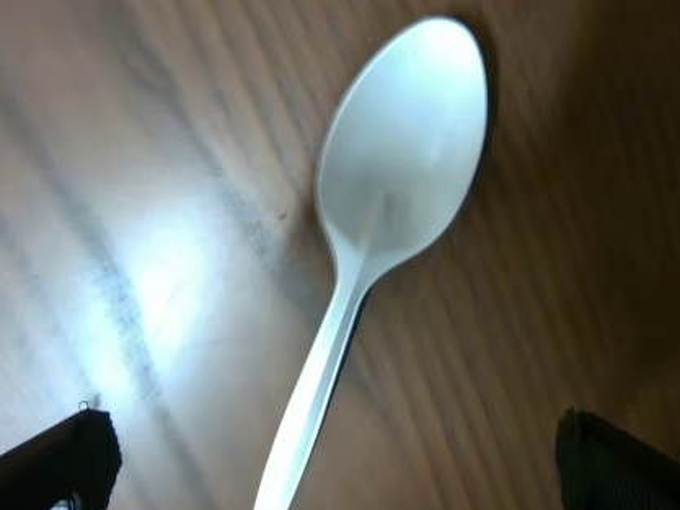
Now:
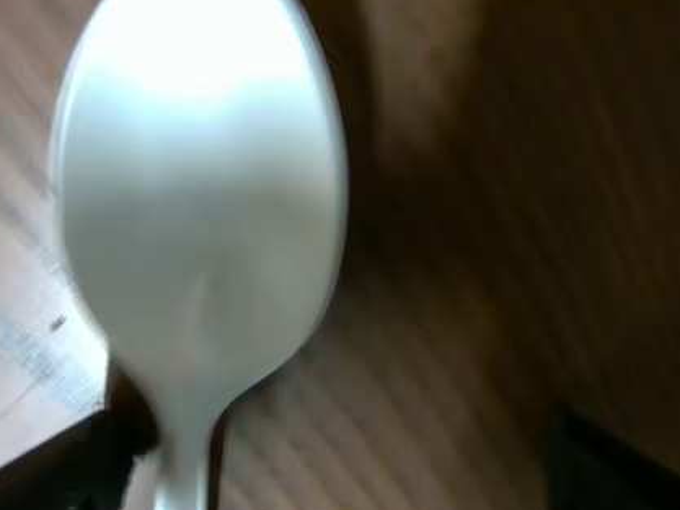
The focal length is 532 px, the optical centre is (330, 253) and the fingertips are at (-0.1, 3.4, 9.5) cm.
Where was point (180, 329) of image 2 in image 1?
[364, 222]
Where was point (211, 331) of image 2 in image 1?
[381, 225]
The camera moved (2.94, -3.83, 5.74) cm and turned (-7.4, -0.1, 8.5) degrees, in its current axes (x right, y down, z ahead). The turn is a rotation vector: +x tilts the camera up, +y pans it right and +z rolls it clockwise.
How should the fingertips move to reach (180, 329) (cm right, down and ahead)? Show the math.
Same point in image 1: (364, 222)
Lens distortion: small
Without the rotation = (364, 222) rotated by (7.4, 0.1, -8.5) degrees = (355, 148)
Parallax in y = 148 − 329 = -181 px
Pixels from centre = 148 − 253 = -105 px
Depth = (focal length × move down − pixels from centre × move ahead) ÷ parallax = (532 × (-3.83) − (-105) × 5.74) ÷ (-181) = (-2037.56 − (-602.7)) ÷ (-181) = -1434.86 ÷ (-181) = 7.9 cm
Right of the camera = (x − centre x) × depth ÷ focal length = (180 − 330) × 7.9 ÷ 532 = -2.2 cm
Down from the camera = (y − centre y) × depth ÷ focal length = (329 − 253) × 7.9 ÷ 532 = 1.1 cm
From the fingertips = (right, down, depth) − fingertips = (-2.2, 1.1, 7.9) − (-0.1, 3.4, 9.5) = (-2.1, -2.3, -1.6) cm
Between the fingers? no
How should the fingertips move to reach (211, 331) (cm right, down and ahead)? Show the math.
Same point in image 1: (381, 225)
Lens distortion: small
Without the rotation = (381, 225) rotated by (7.4, 0.1, -8.5) degrees = (373, 148)
Parallax in y = 148 − 331 = -183 px
Pixels from centre = 148 − 253 = -105 px
Depth = (focal length × move down − pixels from centre × move ahead) ÷ parallax = (532 × (-3.83) − (-105) × 5.74) ÷ (-183) = (-2037.56 − (-602.7)) ÷ (-183) = -1434.86 ÷ (-183) = 7.8 cm
Right of the camera = (x − centre x) × depth ÷ focal length = (211 − 330) × 7.8 ÷ 532 = -1.7 cm
Down from the camera = (y − centre y) × depth ÷ focal length = (331 − 253) × 7.8 ÷ 532 = 1.1 cm
From the fingertips = (right, down, depth) − fingertips = (-1.7, 1.1, 7.8) − (-0.1, 3.4, 9.5) = (-1.6, -2.3, -1.7) cm
Between the fingers? no
